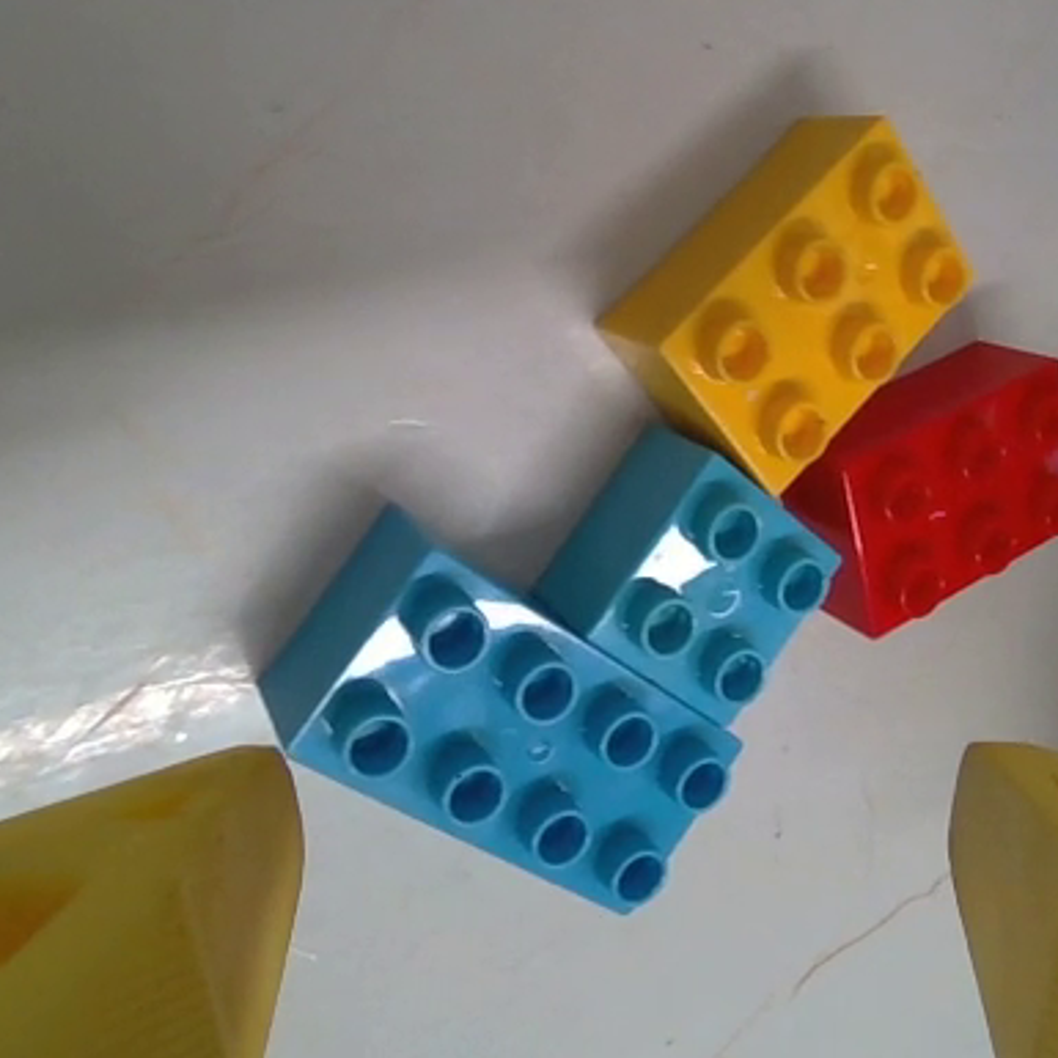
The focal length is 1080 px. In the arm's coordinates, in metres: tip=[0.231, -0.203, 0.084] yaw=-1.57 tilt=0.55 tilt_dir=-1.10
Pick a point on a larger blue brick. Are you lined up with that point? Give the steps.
Larger blue brick: pixel (424, 688)
Going straight down, the gripper lands at: (432, 607)
Offset right in the picture: about -0.001 m
Offset up in the picture: about -0.011 m
Picture right, in the arm's axes = (cos(yaw), sin(yaw)) = (cos(-1.57), sin(-1.57)) = (0.001, -1.000)
Picture up, in the arm's axes = (-sin(yaw), cos(yaw)) = (1.000, 0.001)
Move = offset right * picture right + offset up * picture up = -0.001 * (0.001, -1.000) + (-0.011) * (1.000, 0.001) = (-0.011, 0.001) m
Target = tip + move = (0.231, -0.203) + (-0.011, 0.001) = (0.220, -0.202) m
Distance to move = sqrt((-0.011)^2 + 0.001^2) = 0.011 m
Lined up (within 0.02 m)? 0.011 < 0.02, so yes
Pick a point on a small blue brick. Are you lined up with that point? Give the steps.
Small blue brick: pixel (688, 572)
Going straight down, the gripper lands at: (432, 607)
Offset right in the picture: about 0.038 m
Offset up in the picture: about -0.003 m
Picture right, in the arm's axes = (cos(yaw), sin(yaw)) = (cos(-1.57), sin(-1.57)) = (0.001, -1.000)
Picture up, in the arm's axes = (-sin(yaw), cos(yaw)) = (1.000, 0.001)
Move = offset right * picture right + offset up * picture up = 0.038 * (0.001, -1.000) + (-0.003) * (1.000, 0.001) = (-0.003, -0.038) m
Target = tip + move = (0.231, -0.203) + (-0.003, -0.038) = (0.228, -0.241) m
Distance to move = sqrt((-0.003)^2 + (-0.038)^2) = 0.038 m
Lined up (within 0.02 m)? 0.038 >= 0.02, so no
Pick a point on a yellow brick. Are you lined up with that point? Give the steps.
Yellow brick: pixel (798, 298)
Going straight down, the gripper lands at: (432, 607)
Offset right in the picture: about 0.054 m
Offset up in the picture: about 0.036 m
Picture right, in the arm's axes = (cos(yaw), sin(yaw)) = (cos(-1.57), sin(-1.57)) = (0.001, -1.000)
Picture up, in the arm's axes = (-sin(yaw), cos(yaw)) = (1.000, 0.001)
Move = offset right * picture right + offset up * picture up = 0.054 * (0.001, -1.000) + 0.036 * (1.000, 0.001) = (0.036, -0.054) m
Target = tip + move = (0.231, -0.203) + (0.036, -0.054) = (0.267, -0.257) m
Distance to move = sqrt(0.036^2 + (-0.054)^2) = 0.065 m
Lined up (within 0.02 m)? 0.065 >= 0.02, so no
